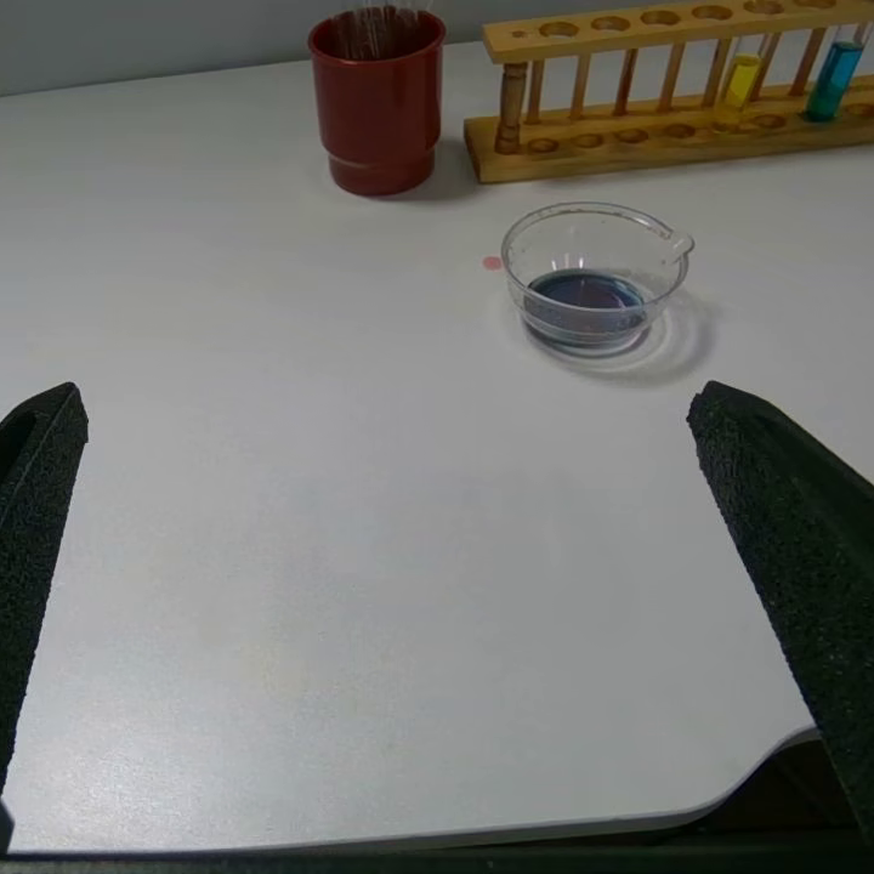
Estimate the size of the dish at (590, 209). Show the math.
Actual span ≈ 9.0 cm
Opposite edges: (502, 262), (677, 288)
Apparent span = sqrt((677 - 502)^2 + (288 - 262)^2) = 177 px
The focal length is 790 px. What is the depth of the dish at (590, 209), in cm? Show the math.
Distance from the camera = focal length * actual span / apparent span = 790 * 9.0 / 177 = 40.2 cm
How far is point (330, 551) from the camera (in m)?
0.329
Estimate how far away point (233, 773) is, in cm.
27.1
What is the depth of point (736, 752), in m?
0.260
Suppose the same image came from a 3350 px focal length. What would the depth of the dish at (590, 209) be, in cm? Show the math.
Distance from the camera = focal length * actual span / apparent span = 3350 * 9.0 / 177 = 170.3 cm
